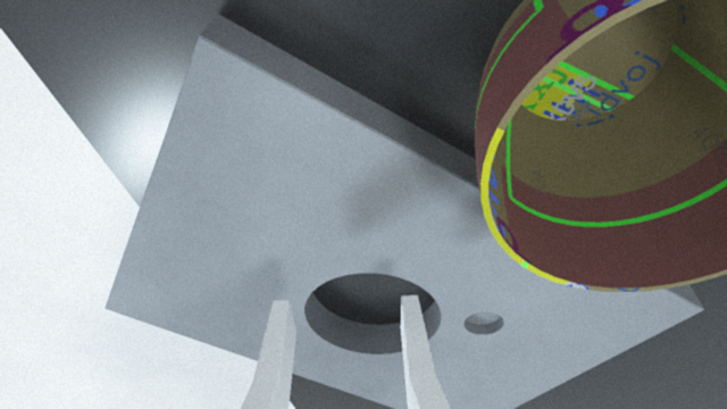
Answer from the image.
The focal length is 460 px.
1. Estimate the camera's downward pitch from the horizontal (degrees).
48°.
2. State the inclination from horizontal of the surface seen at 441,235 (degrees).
0°.
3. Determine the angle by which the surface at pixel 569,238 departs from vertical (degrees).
5°.
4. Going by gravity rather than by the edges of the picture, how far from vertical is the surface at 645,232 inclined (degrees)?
5°.
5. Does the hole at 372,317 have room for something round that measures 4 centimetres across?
Yes.
